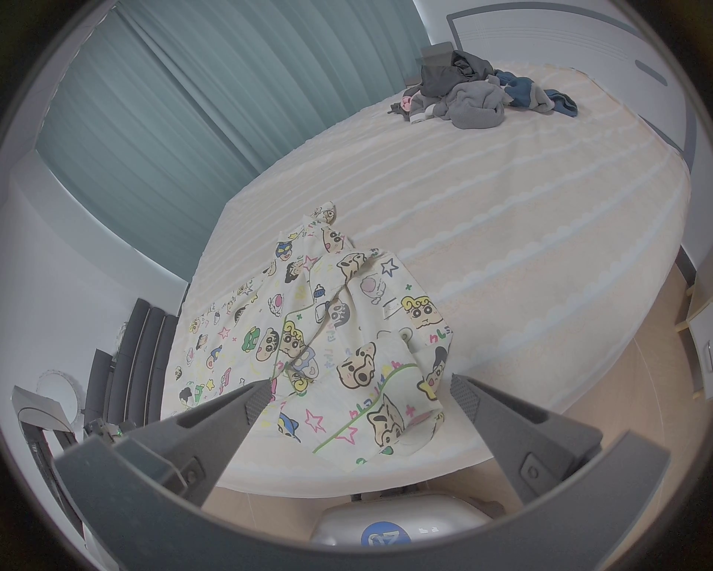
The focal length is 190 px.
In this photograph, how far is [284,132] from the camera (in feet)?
3.722

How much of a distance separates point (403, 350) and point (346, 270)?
0.126m

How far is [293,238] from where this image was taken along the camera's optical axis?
0.394m

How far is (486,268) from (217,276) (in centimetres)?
69.6

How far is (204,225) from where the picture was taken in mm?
1517

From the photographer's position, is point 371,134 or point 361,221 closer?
point 361,221

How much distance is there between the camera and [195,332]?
436mm

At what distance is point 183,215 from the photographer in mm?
1358

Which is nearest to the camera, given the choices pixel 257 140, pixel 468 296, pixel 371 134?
pixel 468 296

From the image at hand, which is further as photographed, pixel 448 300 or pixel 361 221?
pixel 361 221

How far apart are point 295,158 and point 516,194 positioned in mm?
996

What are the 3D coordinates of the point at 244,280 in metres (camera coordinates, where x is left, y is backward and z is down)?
(0.266, -0.422, -0.012)

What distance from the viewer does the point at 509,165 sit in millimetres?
243

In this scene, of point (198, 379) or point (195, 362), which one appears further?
point (195, 362)

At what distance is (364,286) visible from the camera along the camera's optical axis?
0.813ft

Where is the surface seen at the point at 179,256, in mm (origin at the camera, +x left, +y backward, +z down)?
(1942, -1632, -321)

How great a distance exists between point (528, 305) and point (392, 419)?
0.171 m

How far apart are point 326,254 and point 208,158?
1.660 meters

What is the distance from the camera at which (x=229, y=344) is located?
32.3 centimetres

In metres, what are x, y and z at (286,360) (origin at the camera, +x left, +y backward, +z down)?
(0.092, -0.235, 0.097)

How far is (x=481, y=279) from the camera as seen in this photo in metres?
0.190

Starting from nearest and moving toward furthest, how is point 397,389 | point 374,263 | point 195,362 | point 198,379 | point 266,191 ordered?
point 397,389
point 374,263
point 198,379
point 195,362
point 266,191

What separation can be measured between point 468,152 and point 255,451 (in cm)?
62.7
